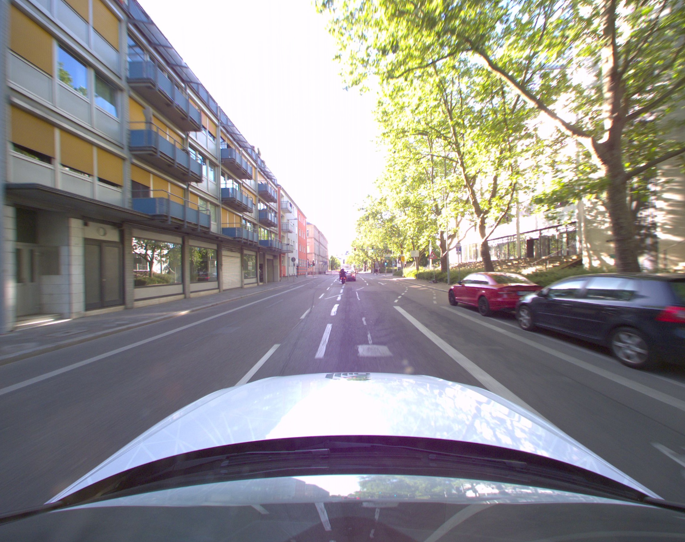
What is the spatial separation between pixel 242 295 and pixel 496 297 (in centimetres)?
1432

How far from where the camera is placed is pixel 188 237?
15.4 metres

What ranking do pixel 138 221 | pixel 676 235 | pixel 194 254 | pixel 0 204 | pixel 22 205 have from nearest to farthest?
pixel 0 204 → pixel 22 205 → pixel 138 221 → pixel 676 235 → pixel 194 254

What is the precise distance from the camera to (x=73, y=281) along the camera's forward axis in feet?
29.2

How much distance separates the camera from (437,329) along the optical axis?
6933 millimetres

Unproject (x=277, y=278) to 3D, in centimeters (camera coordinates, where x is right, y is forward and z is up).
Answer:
(-827, 3500, -87)

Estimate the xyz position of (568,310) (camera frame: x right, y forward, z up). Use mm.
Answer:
(4493, 5437, -762)

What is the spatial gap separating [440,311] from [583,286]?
15.4 feet

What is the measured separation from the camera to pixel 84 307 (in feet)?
30.5

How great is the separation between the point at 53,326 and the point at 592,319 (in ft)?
43.7

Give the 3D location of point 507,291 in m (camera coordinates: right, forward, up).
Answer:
(4.95, 8.18, -0.59)

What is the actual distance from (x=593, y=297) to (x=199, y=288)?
1753 cm

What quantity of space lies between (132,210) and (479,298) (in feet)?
45.3

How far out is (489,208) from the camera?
57.8ft

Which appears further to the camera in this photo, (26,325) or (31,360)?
(26,325)

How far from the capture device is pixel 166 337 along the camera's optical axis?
6.88 m

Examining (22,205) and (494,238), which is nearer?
(22,205)

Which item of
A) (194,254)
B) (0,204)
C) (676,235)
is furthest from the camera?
(194,254)

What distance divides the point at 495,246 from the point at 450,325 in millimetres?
38910

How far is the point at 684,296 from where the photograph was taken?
4110mm

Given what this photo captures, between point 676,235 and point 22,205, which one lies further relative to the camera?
point 676,235

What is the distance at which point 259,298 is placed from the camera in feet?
52.9

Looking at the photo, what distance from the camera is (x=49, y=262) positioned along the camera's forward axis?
8850 millimetres
